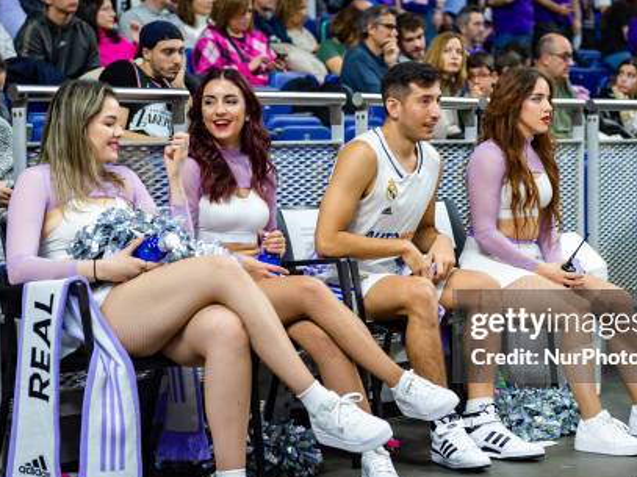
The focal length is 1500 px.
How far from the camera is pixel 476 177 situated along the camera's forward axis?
6.11 metres

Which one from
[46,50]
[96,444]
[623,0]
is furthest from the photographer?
[623,0]

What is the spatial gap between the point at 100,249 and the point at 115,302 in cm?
20

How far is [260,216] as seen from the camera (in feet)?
18.2

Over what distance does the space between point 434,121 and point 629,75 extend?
3936 millimetres

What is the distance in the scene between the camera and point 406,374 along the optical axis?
512 centimetres

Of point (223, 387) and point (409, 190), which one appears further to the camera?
point (409, 190)

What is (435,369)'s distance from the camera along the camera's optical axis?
5.42 m

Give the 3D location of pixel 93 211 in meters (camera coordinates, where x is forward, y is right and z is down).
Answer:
(4.99, -0.74, -0.09)

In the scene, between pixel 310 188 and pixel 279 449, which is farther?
pixel 310 188

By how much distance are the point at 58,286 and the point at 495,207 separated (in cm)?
211

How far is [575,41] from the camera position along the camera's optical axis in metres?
14.0

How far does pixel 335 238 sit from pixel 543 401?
1184 mm

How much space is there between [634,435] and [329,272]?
4.58 feet

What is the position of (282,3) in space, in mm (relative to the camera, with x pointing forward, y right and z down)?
(10138, -242, -1581)

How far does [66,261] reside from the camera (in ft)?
15.7

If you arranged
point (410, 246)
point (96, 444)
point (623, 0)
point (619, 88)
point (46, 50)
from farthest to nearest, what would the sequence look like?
1. point (623, 0)
2. point (619, 88)
3. point (46, 50)
4. point (410, 246)
5. point (96, 444)

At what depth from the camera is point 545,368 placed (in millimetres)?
6588

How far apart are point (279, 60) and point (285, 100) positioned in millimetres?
3284

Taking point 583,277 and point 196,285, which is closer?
point 196,285

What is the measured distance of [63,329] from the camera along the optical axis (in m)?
4.69

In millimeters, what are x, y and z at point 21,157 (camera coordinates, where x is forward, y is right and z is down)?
(5221, -1024, -281)

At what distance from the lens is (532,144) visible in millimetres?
6340
